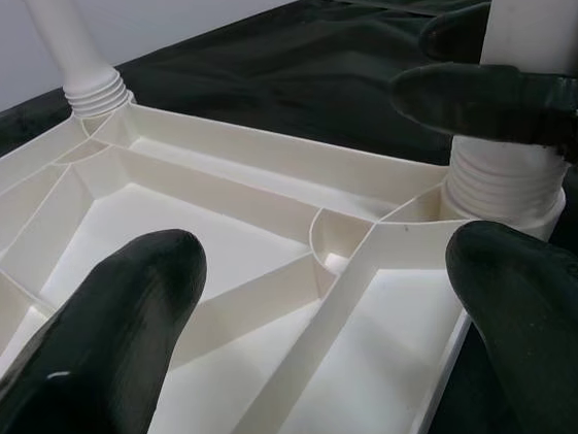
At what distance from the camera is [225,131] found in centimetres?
30.0

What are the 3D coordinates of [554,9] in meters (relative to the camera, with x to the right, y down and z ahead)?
(0.089, -0.069, 0.139)

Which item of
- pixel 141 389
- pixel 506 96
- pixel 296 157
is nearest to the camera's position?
pixel 141 389

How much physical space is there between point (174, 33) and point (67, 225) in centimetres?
37.4

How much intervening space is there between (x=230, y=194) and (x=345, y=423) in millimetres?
150

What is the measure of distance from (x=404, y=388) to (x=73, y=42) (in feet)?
1.113

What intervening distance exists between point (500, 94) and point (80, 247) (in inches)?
10.04

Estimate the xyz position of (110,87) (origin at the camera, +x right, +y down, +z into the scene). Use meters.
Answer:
(-0.148, -0.108, 0.351)

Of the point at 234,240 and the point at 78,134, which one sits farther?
the point at 78,134

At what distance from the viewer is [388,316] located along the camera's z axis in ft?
0.638

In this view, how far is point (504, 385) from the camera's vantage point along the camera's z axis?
0.259 feet

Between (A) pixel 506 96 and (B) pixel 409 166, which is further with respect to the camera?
(B) pixel 409 166

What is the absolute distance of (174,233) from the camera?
96mm

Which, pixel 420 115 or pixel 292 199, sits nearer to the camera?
pixel 420 115

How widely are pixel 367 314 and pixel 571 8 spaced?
0.141 meters

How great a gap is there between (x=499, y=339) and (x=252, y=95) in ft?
1.336

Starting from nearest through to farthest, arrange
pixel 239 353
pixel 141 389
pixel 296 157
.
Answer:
pixel 141 389
pixel 239 353
pixel 296 157

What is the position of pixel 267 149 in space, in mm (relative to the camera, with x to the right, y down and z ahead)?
(-15, -46, 287)

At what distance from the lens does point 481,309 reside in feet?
0.293

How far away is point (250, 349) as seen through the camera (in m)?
0.199

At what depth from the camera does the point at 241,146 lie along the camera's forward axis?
300mm

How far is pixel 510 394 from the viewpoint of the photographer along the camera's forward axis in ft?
0.251

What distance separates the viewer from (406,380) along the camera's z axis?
0.170 m
